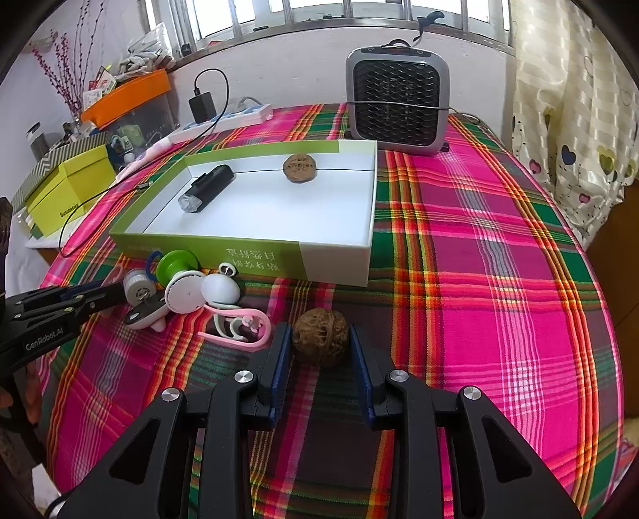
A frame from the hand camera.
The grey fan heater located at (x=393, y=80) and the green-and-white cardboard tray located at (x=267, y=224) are 198 millimetres apart.
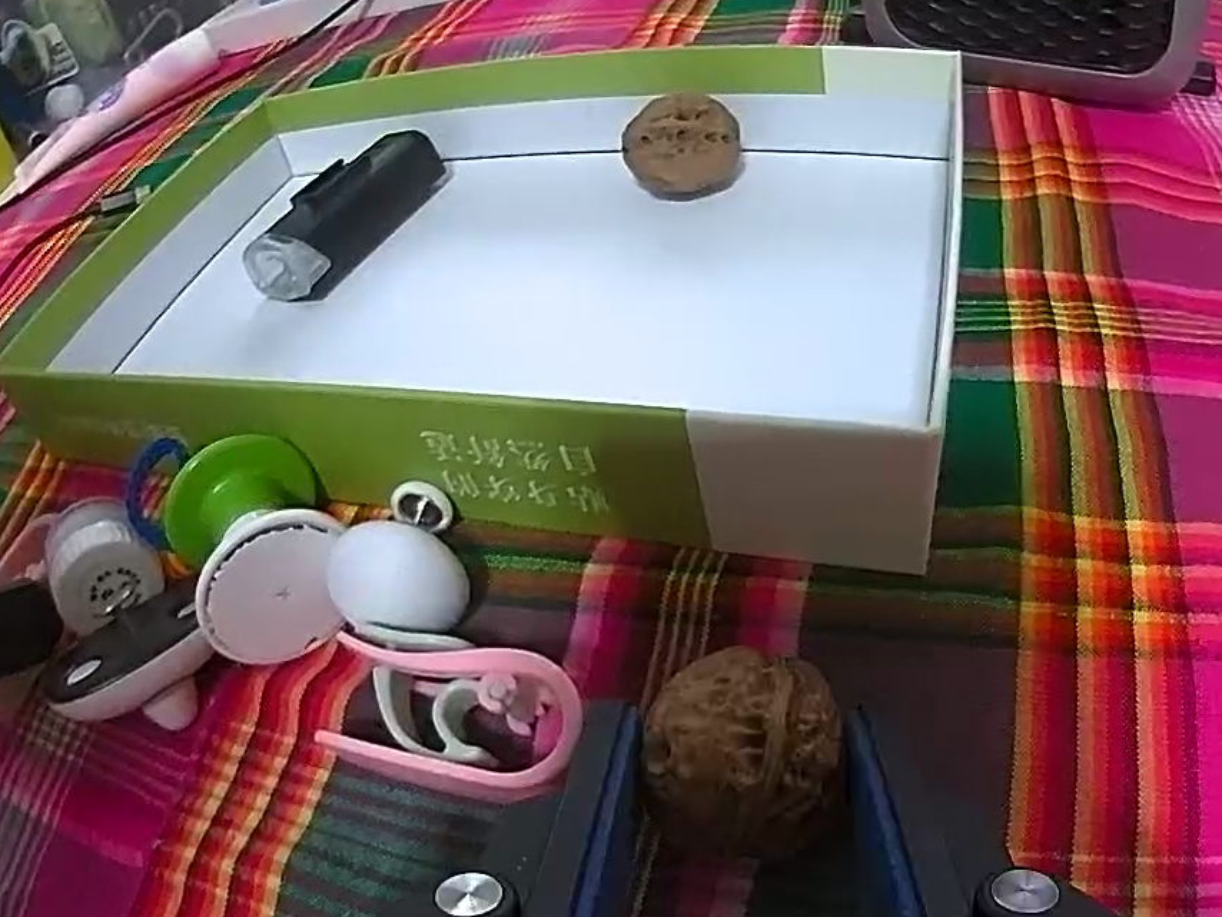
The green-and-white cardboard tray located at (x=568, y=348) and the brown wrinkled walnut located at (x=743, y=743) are 117 millimetres apart.
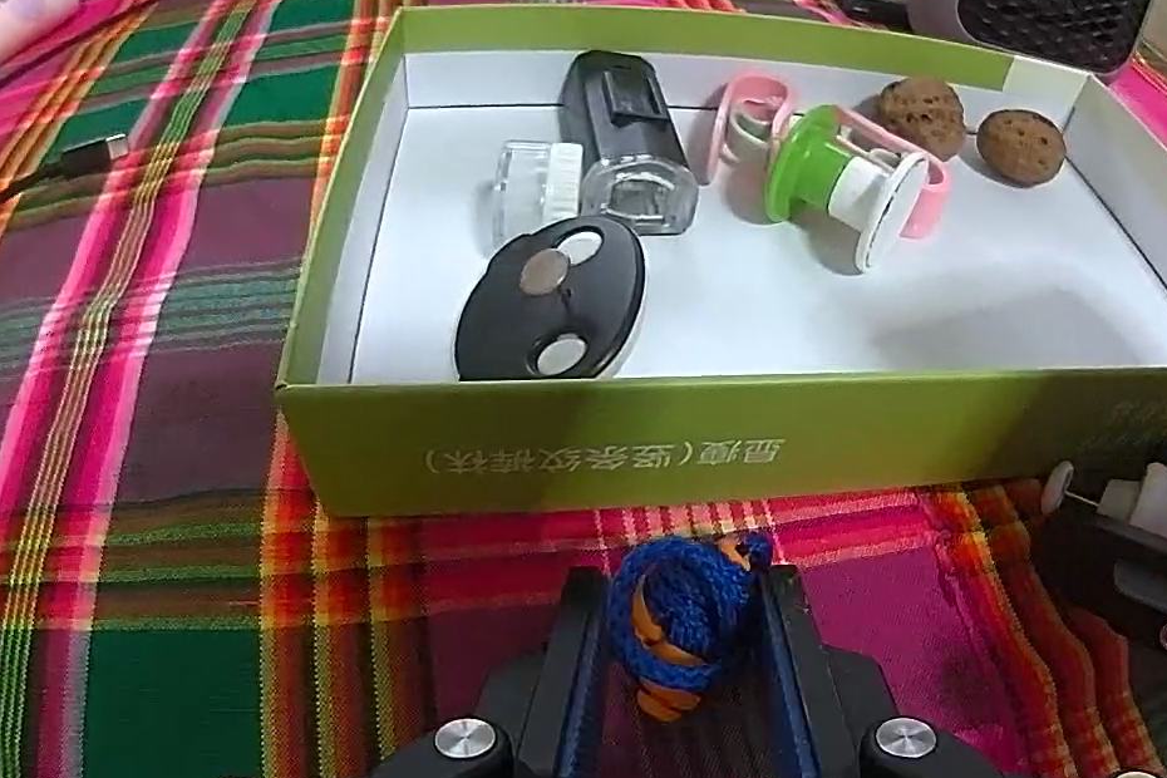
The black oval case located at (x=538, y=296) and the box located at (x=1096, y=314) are 157 millimetres apart.
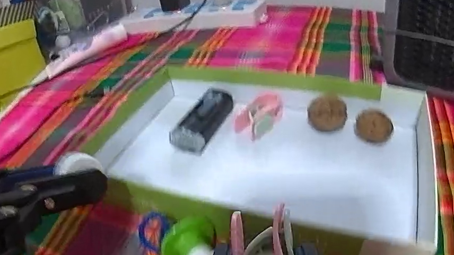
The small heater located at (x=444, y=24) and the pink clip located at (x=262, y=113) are 178 millimetres apart.
